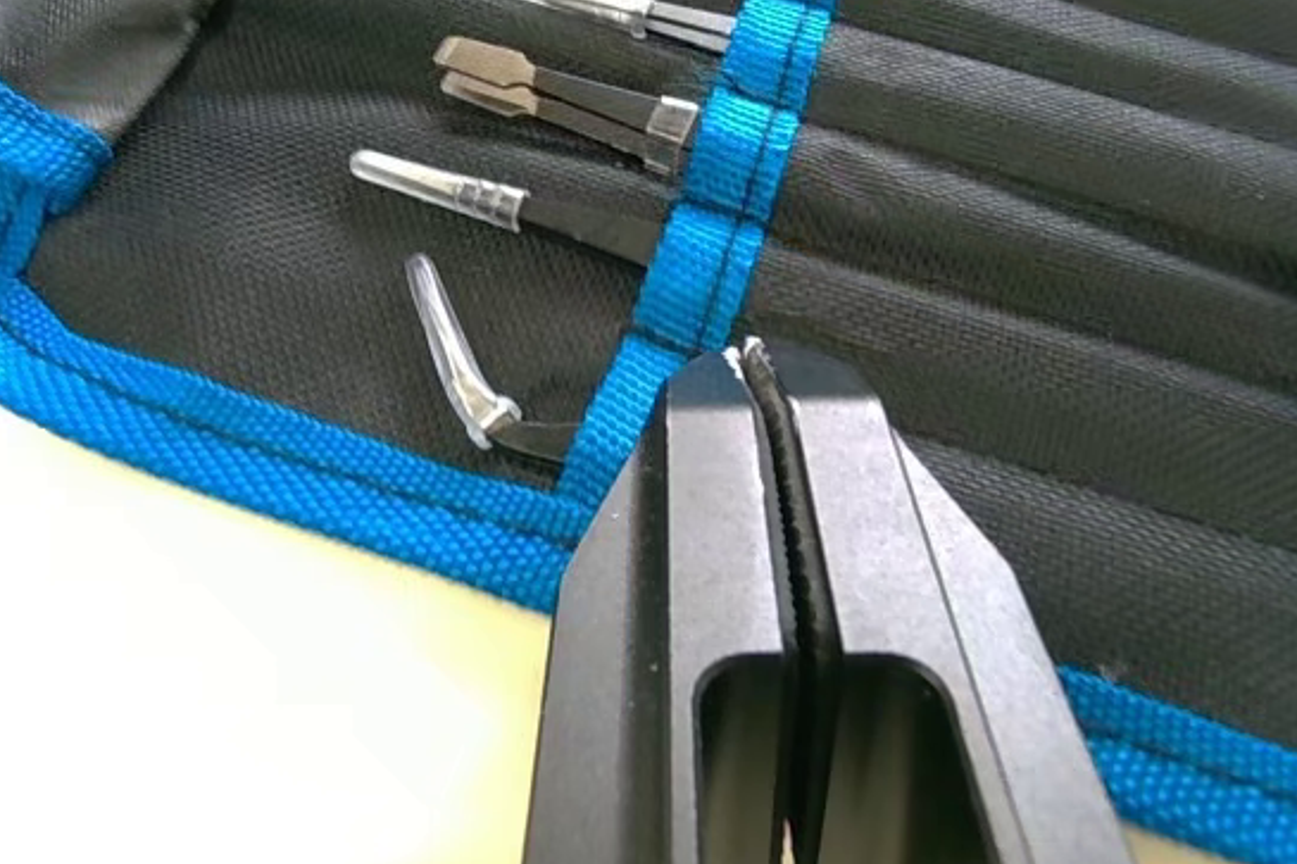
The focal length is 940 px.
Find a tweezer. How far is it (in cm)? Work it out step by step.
Pixel: (493, 77)
Endpoints: (433, 57), (686, 141)
Apparent size = √((686 - 433)² + (141 - 57)²) = 267 px
True size ≈ 3.5 cm
Depth = focal length × true size / apparent size = 940 × 3.5 / 267 = 12.3 cm
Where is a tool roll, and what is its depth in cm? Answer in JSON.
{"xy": [1048, 148], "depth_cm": 12.2}
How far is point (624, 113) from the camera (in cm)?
12.3
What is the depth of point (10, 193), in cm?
11.0
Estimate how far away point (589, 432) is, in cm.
10.5
